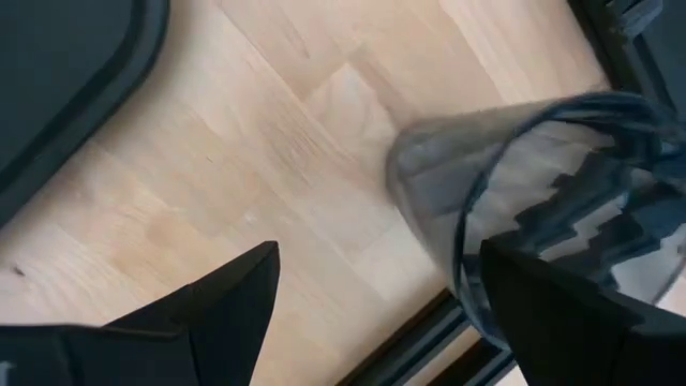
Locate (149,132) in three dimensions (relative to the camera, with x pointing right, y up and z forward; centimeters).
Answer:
(-10.0, 3.2, 17.6)

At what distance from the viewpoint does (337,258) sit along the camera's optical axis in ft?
0.701

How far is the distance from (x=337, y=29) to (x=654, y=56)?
18.1cm

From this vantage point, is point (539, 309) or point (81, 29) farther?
point (81, 29)

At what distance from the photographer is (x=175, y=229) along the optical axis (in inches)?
7.55

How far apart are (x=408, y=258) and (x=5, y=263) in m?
0.222

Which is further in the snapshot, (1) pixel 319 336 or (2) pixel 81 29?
(1) pixel 319 336

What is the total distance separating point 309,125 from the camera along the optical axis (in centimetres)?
19.0

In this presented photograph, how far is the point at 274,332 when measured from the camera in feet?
0.718

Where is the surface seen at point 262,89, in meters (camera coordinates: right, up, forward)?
(-0.043, 0.055, 0.181)

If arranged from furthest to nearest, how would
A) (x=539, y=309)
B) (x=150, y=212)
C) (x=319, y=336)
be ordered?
(x=319, y=336) → (x=150, y=212) → (x=539, y=309)

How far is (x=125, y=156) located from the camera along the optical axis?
0.177 metres

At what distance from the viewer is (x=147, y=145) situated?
0.583 ft

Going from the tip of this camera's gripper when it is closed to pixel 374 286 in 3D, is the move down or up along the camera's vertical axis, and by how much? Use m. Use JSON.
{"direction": "down", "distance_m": 0.041}

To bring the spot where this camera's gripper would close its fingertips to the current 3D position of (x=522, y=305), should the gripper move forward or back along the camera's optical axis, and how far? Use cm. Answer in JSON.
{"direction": "back", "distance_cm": 2.5}

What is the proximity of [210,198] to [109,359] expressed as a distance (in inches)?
6.19

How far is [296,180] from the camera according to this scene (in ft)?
0.646

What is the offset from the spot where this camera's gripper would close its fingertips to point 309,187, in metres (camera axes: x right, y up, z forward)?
(-0.031, 0.023, 0.090)

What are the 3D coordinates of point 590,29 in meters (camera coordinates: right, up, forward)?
(0.142, 0.096, 0.200)

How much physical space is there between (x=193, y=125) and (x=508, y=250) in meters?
0.158

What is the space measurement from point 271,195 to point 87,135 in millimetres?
90

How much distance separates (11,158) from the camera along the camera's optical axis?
0.167m

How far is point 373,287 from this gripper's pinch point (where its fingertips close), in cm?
12.2

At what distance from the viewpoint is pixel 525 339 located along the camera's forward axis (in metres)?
0.083

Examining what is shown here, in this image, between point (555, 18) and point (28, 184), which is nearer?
point (28, 184)

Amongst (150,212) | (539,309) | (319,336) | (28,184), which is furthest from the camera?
(319,336)

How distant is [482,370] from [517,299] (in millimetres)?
177
